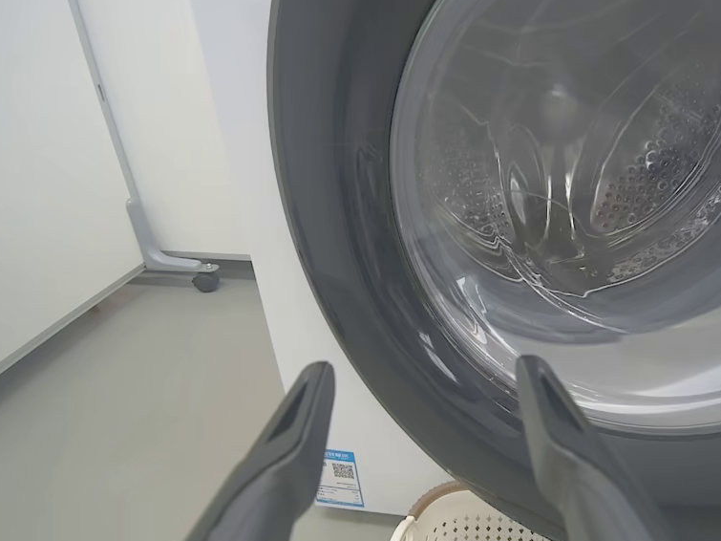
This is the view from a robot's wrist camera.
Which one is closer up, the spot at pixel (680,109) or the washing machine at (380,447)?
Answer:
spot at pixel (680,109)
Which one is closer up, the spot at pixel (120,538) or the spot at pixel (63,174)?
Answer:
spot at pixel (120,538)
Which one is closer up, the spot at pixel (657,236) or the spot at pixel (176,369)?
Answer:
spot at pixel (657,236)
Which one is closer up, the spot at pixel (276,332) or the spot at pixel (163,59)?
Answer:
spot at pixel (276,332)
